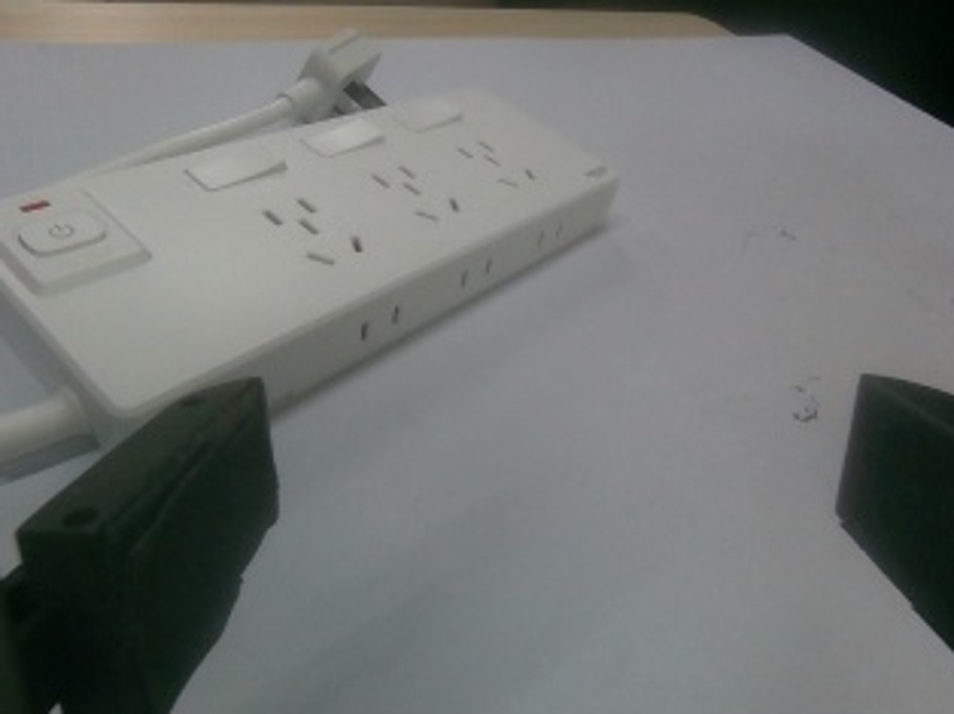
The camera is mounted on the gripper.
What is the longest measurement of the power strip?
214 mm.
